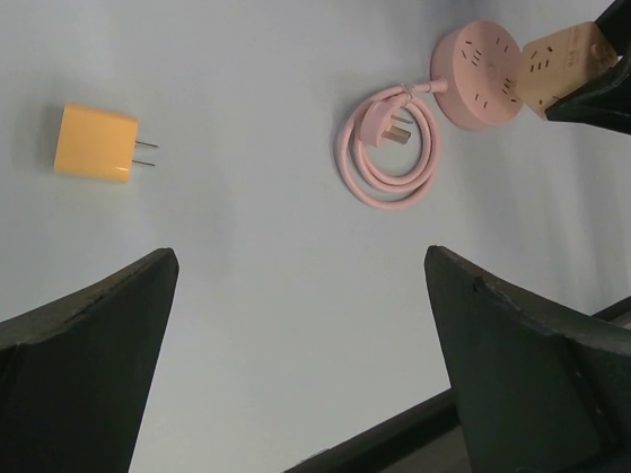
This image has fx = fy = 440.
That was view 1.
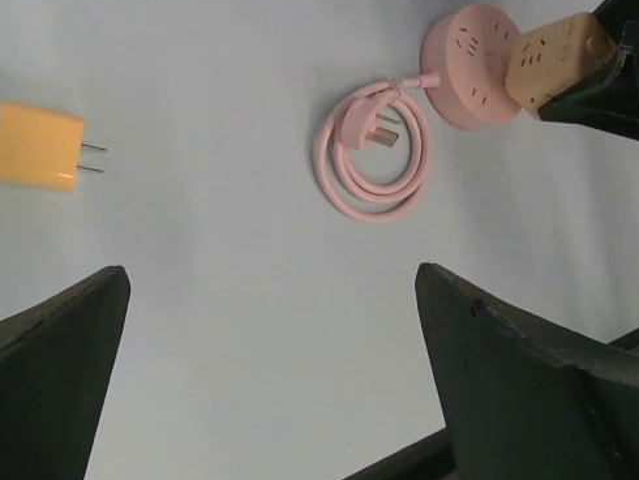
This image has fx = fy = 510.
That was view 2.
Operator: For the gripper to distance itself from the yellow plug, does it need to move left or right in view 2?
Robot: left
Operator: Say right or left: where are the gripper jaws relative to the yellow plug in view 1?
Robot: left
